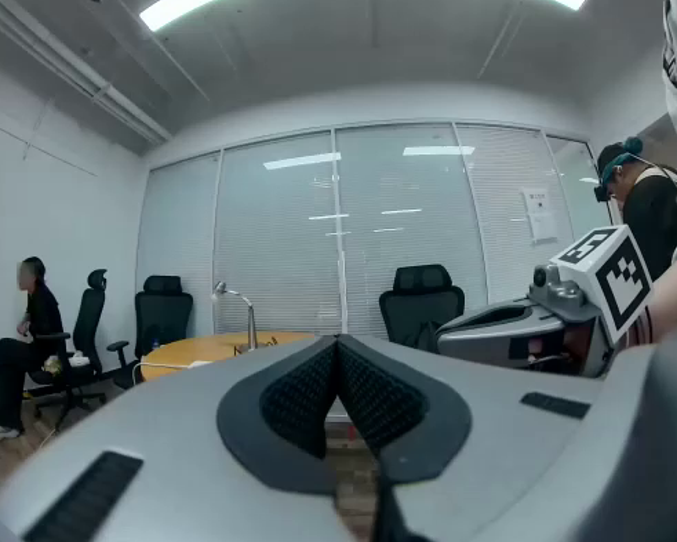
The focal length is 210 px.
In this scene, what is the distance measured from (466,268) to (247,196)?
1.834 meters

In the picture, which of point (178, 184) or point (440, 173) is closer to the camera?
point (440, 173)

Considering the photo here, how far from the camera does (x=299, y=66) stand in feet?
5.106

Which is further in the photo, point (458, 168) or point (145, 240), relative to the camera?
point (145, 240)

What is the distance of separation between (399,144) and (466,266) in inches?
43.68

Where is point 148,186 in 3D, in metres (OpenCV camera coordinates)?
(-2.193, -0.875, 1.742)

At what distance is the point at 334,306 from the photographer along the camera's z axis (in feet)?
4.930

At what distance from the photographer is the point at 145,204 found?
1.737m

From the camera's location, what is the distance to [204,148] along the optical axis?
165.9 cm

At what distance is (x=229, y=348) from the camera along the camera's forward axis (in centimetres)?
108.7

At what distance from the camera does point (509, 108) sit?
1.344 m

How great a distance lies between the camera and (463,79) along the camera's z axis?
1.382 metres

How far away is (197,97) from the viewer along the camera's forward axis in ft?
5.569

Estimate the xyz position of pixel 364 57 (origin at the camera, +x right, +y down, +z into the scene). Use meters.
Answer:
(0.291, -2.211, 1.481)

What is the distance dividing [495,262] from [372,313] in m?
1.014

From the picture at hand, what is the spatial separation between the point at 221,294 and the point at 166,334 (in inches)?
38.83

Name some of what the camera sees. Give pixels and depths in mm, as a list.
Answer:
- lamp [251, 330]: 1042 mm
